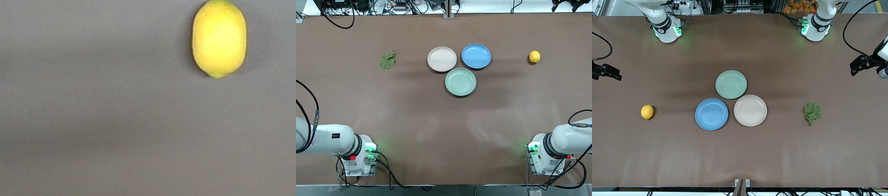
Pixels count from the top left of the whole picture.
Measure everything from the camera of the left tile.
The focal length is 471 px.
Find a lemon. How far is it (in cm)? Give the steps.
Location: (221, 35)
Opposite edges: (191, 36), (246, 36)
Apparent size = 246 − 191 = 55 px
Real size ≈ 6.0 cm
Distance from the camera = focal length × real size ÷ apparent size = 471 × 6.0 ÷ 55 = 51.4 cm
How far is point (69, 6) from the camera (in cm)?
55.0
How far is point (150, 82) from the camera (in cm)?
56.7
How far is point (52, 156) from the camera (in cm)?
58.8
